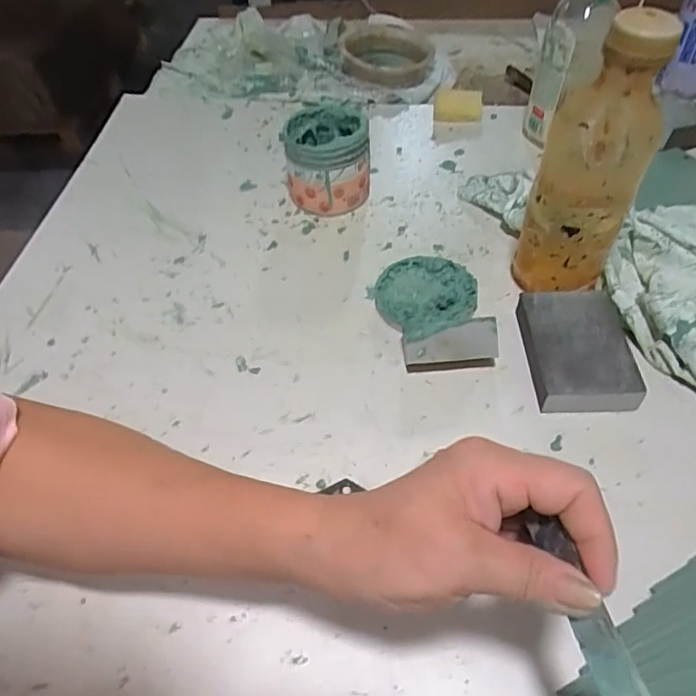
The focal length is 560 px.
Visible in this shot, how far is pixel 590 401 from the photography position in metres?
0.395

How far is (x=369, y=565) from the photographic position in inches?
9.00

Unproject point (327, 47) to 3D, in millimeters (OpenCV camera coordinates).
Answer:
(-28, -418, 782)

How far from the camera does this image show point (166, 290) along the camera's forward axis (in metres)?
0.502

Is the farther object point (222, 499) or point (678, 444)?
point (678, 444)

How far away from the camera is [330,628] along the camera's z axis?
32.1 centimetres

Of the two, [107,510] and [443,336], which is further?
[443,336]

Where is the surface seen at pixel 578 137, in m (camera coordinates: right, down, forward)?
(0.150, -0.137, 0.365)

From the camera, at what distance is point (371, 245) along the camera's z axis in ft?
1.734

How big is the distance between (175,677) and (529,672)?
0.193 meters

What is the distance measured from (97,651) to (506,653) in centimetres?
23.1

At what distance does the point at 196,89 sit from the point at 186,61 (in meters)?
0.111

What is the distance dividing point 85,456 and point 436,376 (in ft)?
0.827

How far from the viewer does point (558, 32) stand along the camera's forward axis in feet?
1.748

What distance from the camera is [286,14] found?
0.841m

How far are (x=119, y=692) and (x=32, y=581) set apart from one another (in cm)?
8.9

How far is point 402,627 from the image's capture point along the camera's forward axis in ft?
1.053

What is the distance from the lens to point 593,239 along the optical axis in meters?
0.413

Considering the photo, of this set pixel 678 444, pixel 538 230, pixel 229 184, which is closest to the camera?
pixel 678 444

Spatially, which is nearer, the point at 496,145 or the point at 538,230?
the point at 538,230

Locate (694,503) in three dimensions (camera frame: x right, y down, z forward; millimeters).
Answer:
(220, 98, 357)

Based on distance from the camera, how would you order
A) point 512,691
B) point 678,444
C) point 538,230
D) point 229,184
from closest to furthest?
1. point 512,691
2. point 678,444
3. point 538,230
4. point 229,184

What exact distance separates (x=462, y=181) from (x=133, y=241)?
1.104 ft
